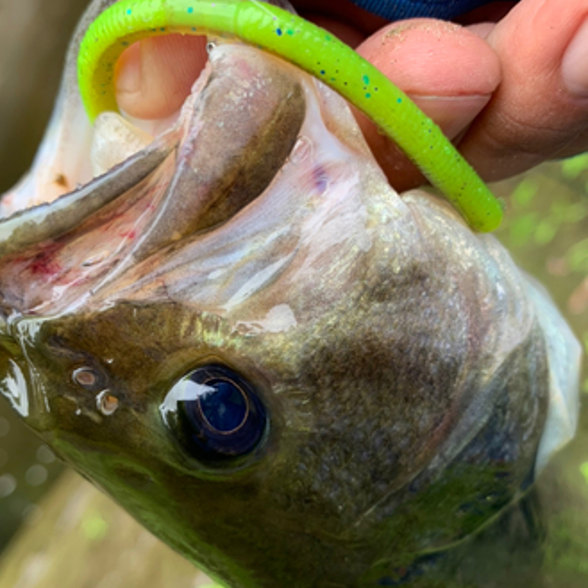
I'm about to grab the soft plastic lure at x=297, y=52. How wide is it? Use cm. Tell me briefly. The real width of the soft plastic lure at x=297, y=52 is roughly 0.7 centimeters.
